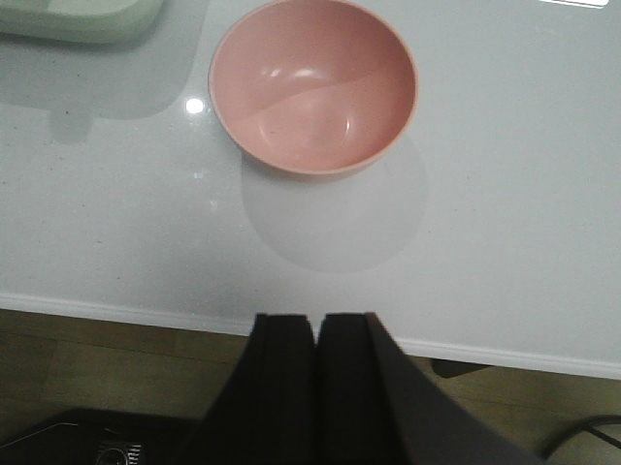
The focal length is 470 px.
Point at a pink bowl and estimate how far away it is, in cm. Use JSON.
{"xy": [313, 85], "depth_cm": 35.6}
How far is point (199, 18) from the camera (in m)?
0.390
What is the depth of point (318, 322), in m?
0.312
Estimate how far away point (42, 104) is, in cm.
35.6
